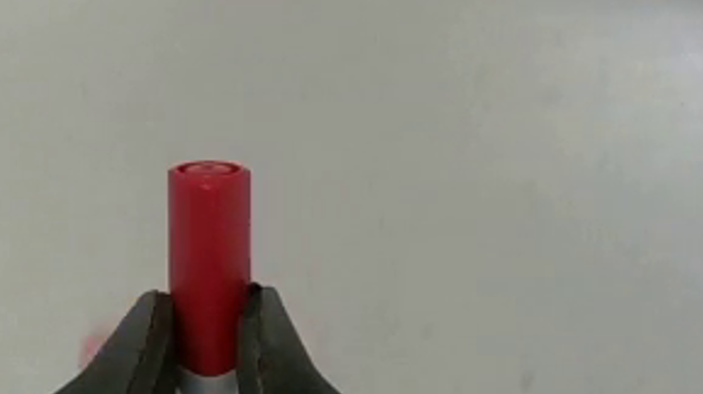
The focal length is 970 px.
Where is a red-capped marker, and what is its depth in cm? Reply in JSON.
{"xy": [207, 193], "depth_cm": 13.8}
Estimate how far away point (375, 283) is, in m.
0.323
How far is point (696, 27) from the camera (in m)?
0.291
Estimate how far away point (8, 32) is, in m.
0.403
